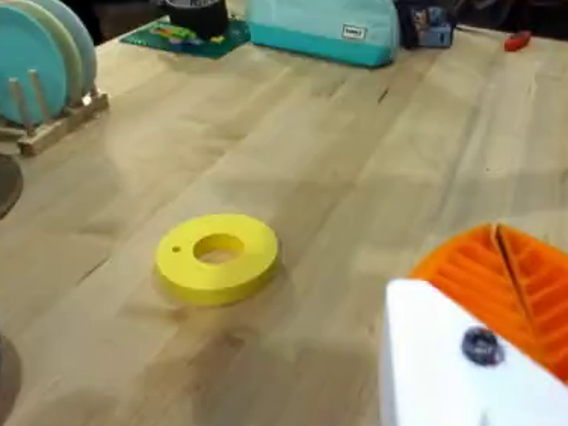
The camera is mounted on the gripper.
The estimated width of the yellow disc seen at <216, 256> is 3.4in.
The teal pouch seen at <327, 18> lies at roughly 30.0in from the camera.
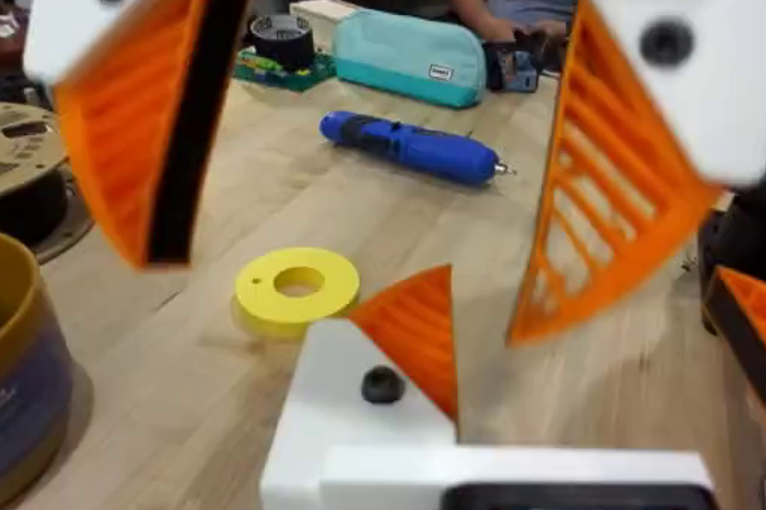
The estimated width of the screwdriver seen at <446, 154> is 1.7in.
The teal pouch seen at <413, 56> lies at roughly 29.9in from the camera.
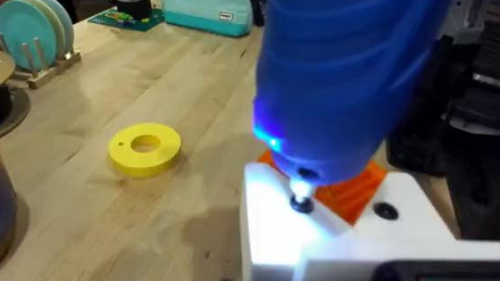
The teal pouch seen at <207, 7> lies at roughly 30.1in from the camera.
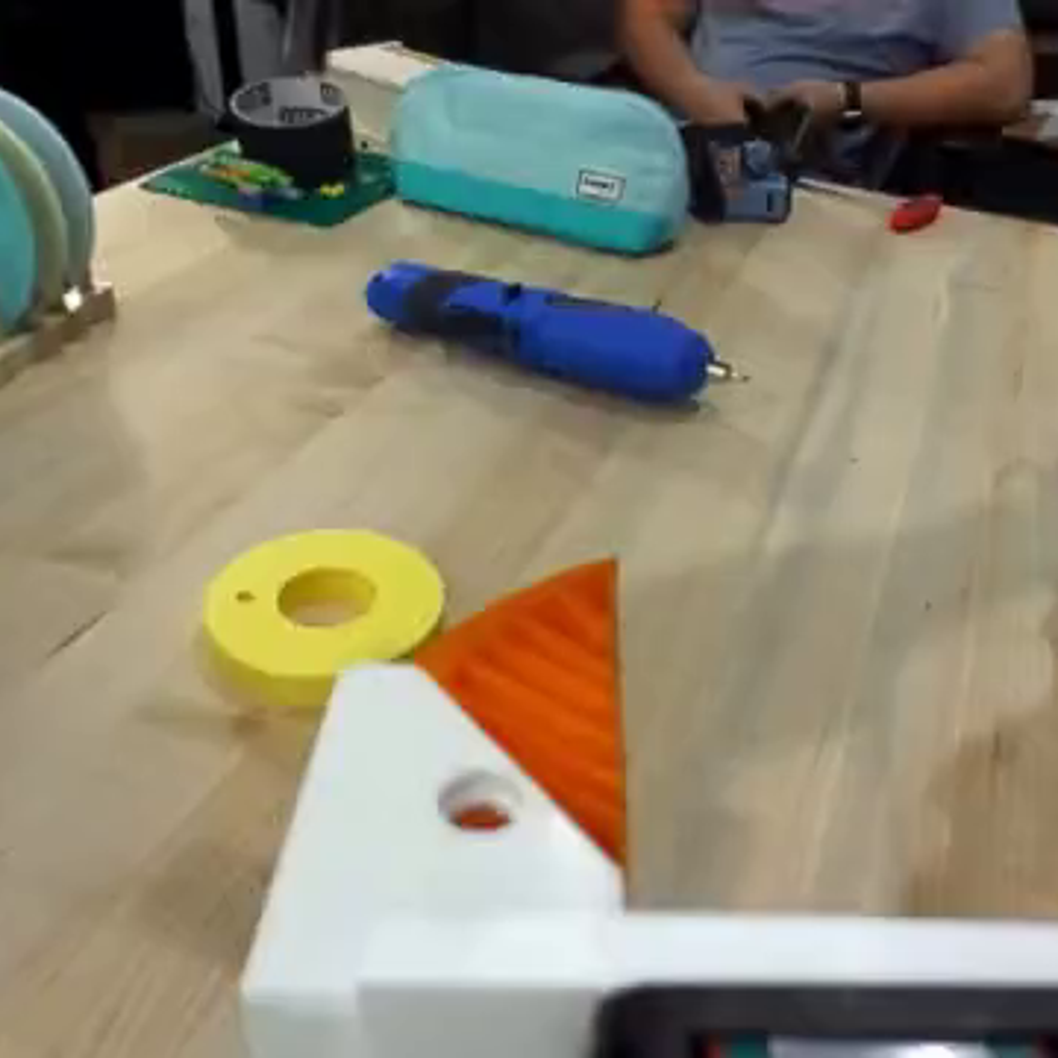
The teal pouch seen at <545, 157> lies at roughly 30.0in from the camera.
